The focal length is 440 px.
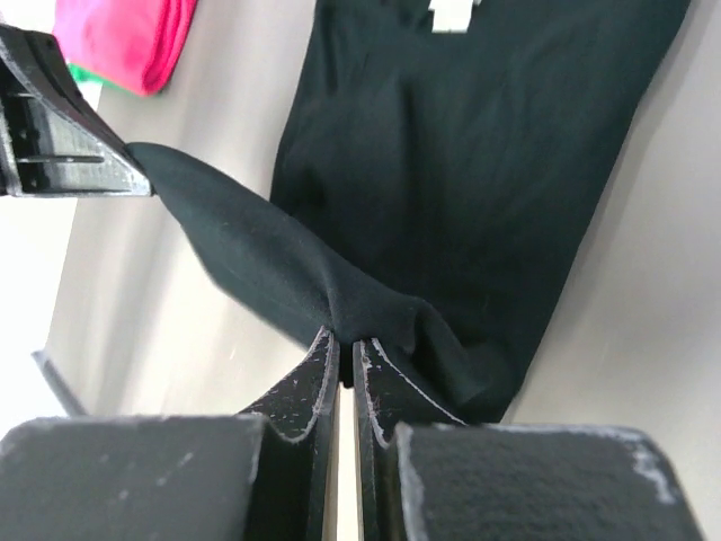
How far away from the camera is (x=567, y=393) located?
0.806 feet

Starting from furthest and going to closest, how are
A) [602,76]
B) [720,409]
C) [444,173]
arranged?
[444,173] > [602,76] > [720,409]

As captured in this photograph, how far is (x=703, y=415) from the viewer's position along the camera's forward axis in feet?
0.689

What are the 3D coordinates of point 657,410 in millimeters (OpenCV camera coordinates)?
(150, 69, 221)

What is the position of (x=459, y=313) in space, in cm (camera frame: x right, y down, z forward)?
(6.3, 2.5, 28.0)

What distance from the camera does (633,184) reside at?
0.762ft

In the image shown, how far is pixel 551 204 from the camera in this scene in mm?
252

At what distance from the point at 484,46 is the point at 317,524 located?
29.8cm

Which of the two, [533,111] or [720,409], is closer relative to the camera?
[720,409]

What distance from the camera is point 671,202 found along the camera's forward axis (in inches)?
8.74

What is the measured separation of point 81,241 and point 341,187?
1.675ft

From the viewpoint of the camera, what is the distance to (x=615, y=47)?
237 millimetres

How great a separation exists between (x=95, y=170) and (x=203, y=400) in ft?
0.843

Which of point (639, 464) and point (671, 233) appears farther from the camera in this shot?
point (671, 233)

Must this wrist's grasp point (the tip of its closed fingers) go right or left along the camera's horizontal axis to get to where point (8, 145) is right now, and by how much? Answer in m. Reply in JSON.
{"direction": "left", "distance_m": 0.213}

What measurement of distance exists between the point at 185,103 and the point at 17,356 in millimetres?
597

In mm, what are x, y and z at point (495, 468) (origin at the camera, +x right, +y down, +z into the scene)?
(10, 14, 32)

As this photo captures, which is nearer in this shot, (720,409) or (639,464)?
(639,464)

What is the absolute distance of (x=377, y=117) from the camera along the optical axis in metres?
0.331

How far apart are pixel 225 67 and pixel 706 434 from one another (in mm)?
495

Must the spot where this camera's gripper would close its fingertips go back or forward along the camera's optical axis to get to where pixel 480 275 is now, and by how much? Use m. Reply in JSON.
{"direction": "forward", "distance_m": 0.127}

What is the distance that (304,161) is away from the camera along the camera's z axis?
370 mm

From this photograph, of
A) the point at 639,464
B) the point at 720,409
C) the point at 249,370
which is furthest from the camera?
the point at 249,370

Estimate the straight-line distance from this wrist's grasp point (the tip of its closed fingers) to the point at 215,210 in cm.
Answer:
10.5

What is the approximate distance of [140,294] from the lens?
0.542m

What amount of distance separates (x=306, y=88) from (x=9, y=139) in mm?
218

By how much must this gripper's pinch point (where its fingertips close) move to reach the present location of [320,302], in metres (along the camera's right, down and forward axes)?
(-0.010, -0.011, 0.000)
